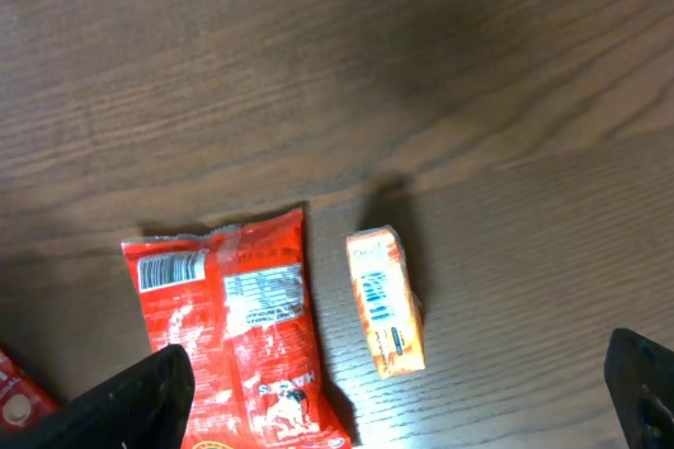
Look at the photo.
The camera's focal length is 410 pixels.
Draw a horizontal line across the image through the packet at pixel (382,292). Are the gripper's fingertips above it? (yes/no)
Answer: No.
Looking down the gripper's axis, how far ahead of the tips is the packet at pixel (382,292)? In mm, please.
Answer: About 103 mm.
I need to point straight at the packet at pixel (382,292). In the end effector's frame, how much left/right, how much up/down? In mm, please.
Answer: 4 mm to the left, then 47 mm down.
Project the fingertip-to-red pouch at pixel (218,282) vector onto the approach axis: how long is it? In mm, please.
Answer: About 124 mm.
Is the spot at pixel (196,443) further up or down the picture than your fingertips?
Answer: Down.
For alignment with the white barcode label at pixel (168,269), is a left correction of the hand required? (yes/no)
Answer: Yes.
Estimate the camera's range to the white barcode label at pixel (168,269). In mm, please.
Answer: About 235 mm.
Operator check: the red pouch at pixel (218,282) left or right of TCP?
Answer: Left.
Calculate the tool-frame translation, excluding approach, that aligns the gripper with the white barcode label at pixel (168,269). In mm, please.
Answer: 127 mm to the left, then 51 mm down.
